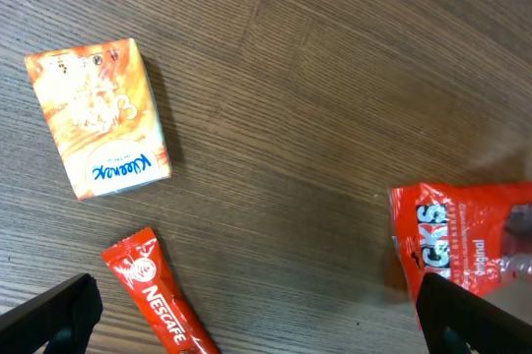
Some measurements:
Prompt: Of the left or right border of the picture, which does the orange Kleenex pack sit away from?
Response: right

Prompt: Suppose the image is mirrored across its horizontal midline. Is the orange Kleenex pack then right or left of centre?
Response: left

